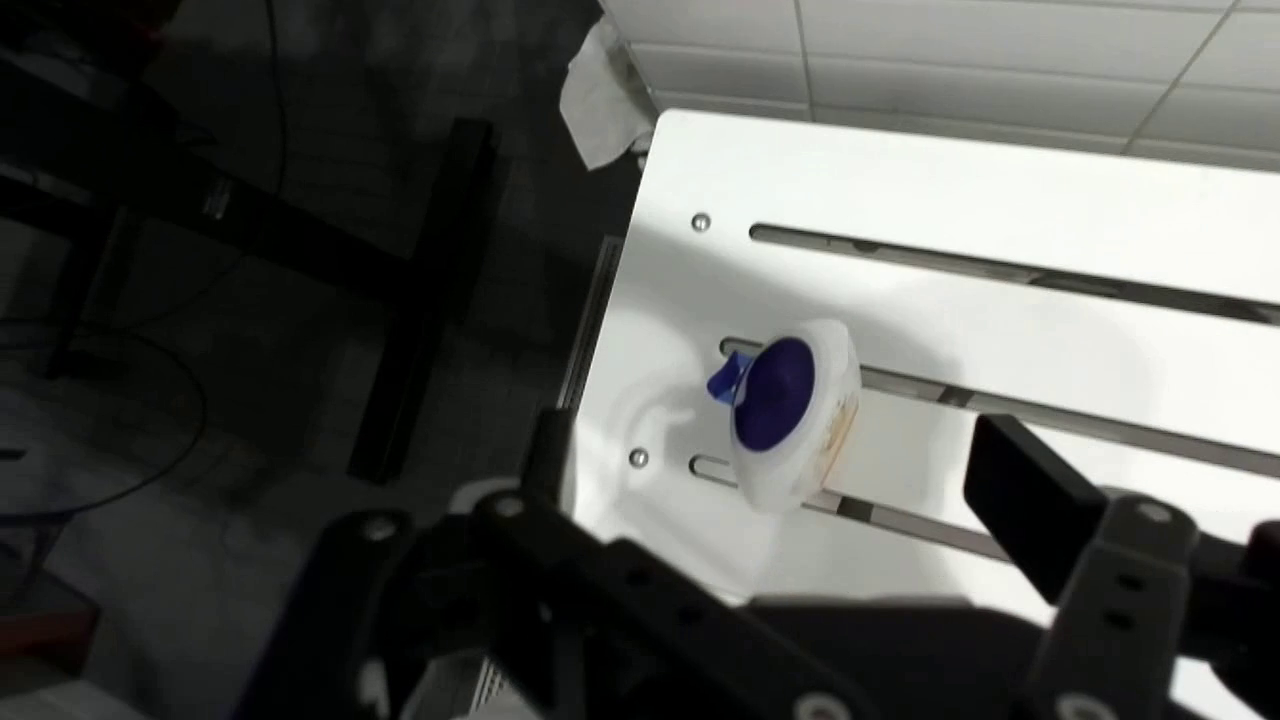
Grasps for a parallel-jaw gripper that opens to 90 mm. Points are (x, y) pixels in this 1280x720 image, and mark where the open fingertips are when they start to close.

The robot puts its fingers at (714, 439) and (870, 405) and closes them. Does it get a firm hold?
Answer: Yes

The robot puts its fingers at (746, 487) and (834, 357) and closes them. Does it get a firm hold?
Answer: No

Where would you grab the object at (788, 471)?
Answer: [[721, 394], [859, 435]]

